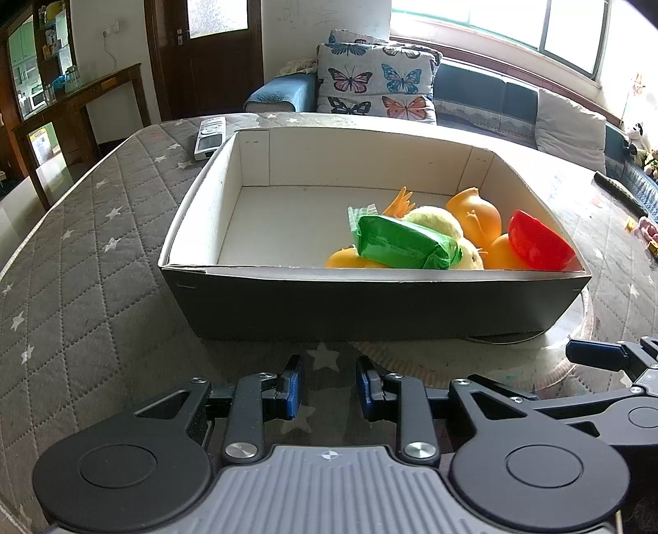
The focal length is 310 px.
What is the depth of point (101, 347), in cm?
18.7
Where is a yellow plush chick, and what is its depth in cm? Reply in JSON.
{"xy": [432, 217], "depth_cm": 19.7}
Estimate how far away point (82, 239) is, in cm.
27.0
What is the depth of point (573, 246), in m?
0.18
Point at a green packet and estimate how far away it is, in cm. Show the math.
Pixel: (391, 242)
Edges: (350, 223), (450, 265)
Span in the image = √((450 − 350)² + (265 − 223)²) = 108 px
True span ≈ 6.0 cm
Depth = focal length × true span ÷ span in the image = 310 × 6.0 ÷ 108 = 17.2 cm
